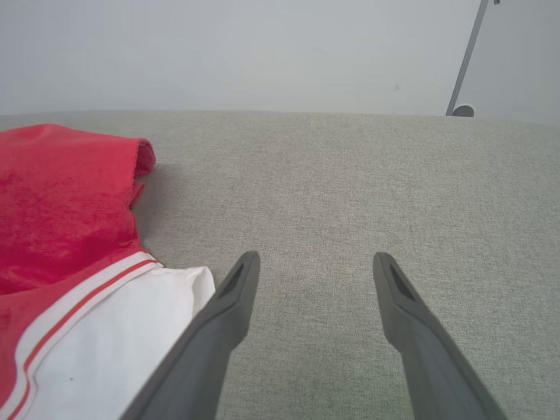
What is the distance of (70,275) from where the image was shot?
0.205m

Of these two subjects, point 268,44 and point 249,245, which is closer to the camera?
point 249,245

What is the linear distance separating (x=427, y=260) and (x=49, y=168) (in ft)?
0.862

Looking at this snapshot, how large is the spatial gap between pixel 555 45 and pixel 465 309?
0.572m

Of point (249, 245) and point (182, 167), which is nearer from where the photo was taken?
point (249, 245)

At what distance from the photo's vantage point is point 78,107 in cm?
63.4

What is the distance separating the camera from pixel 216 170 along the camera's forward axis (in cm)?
29.2

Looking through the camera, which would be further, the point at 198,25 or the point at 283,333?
the point at 198,25

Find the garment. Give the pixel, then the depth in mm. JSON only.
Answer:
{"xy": [45, 233], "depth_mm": 197}

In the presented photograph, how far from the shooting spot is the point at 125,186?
8.12 inches

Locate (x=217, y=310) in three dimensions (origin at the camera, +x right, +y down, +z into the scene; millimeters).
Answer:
(-17, 27, 81)

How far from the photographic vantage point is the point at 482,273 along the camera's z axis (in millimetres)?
191

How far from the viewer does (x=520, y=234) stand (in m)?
0.209

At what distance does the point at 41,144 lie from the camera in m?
0.207

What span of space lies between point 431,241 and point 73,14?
645mm

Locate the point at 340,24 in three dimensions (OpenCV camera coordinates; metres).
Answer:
(0.095, -0.293, 0.445)

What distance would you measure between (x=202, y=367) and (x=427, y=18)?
53.7 centimetres

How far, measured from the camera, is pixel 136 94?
0.595 meters
